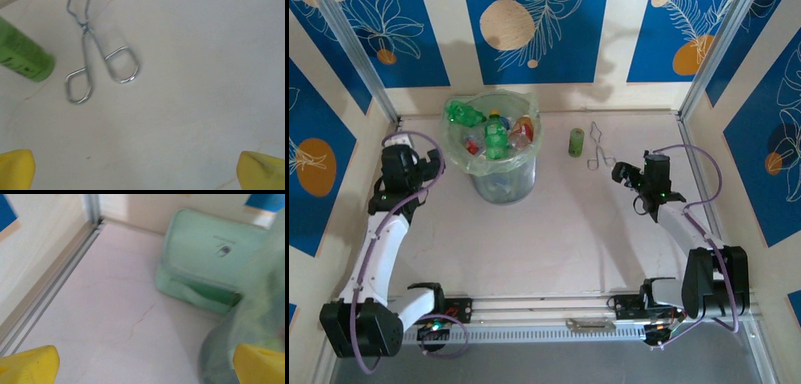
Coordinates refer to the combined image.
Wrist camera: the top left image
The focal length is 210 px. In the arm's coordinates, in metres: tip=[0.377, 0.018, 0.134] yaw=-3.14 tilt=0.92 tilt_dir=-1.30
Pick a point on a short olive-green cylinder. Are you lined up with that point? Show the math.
Short olive-green cylinder: pixel (9, 45)
Going straight down, the gripper lands at: (176, 169)
Gap right in the image ≈ -0.171 m
Gap up in the image ≈ 0.130 m
Image right, in the arm's axes = (cos(yaw), sin(yaw)) = (cos(-3.14), sin(-3.14)) = (-1.000, -0.002)
Image up, in the arm's axes = (-sin(yaw), cos(yaw)) = (0.002, -1.000)
Move = gap right · image right + gap up · image up = -0.171 · (-1.000, -0.002) + 0.130 · (0.002, -1.000) = (0.171, -0.130) m
Goal = tip + move = (0.377, 0.018) + (0.171, -0.130) = (0.548, -0.112) m
Distance to move = √(0.171² + (-0.130)²) = 0.215 m
Lined up (within 0.02 m)? 0.215 ≥ 0.02, so no
